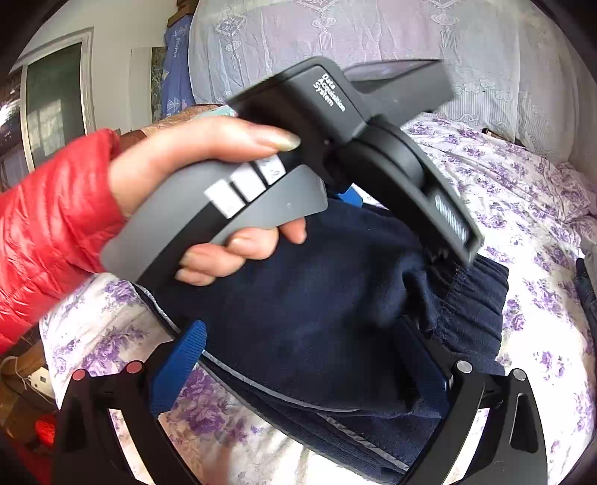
depth to pixel x=150, y=260:
3.5 inches
pixel x=150, y=260–pixel x=392, y=384 distance:
4.9 inches
closest between pixel x=228, y=344 and pixel x=485, y=177:
pixel x=228, y=344
camera range to pixel x=392, y=384:
3.4 inches
range to pixel x=217, y=357:
4.0 inches
camera-to-pixel x=359, y=362 distance:
3.8 inches
pixel x=411, y=328 depth estimate:
3.5 inches
